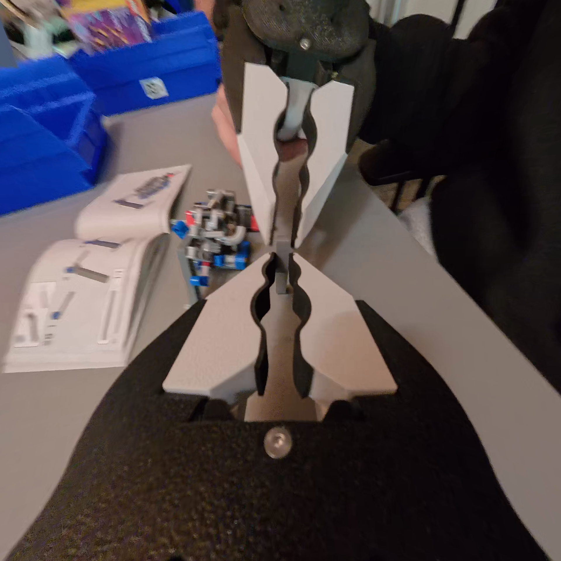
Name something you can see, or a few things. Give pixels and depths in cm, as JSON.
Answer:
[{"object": "small grey beam", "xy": [282, 273], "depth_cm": 14.9}, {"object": "open instruction booklet", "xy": [91, 297], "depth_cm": 19.8}, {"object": "grey table", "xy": [394, 273], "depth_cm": 19.3}]

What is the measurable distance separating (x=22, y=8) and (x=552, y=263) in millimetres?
1212

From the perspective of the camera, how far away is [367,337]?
0.080 meters

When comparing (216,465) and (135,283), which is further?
(135,283)

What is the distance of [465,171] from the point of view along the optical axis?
0.253 meters

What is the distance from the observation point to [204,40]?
459mm

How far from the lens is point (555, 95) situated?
15.6 cm

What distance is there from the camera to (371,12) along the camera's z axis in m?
2.829

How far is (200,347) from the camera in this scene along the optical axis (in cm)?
7.6

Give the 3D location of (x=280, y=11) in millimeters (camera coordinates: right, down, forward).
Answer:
(0, -151, 132)

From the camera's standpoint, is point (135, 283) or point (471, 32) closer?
point (135, 283)

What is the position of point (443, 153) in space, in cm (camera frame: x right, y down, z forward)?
(19.0, -14.9, 27.5)

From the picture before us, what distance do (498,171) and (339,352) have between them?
258mm

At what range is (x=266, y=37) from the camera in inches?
5.17

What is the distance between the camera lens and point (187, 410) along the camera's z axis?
0.059m

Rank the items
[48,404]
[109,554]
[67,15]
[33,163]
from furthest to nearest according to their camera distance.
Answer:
1. [67,15]
2. [33,163]
3. [48,404]
4. [109,554]

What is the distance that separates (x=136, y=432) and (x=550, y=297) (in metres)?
0.239

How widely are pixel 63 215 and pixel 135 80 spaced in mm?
390
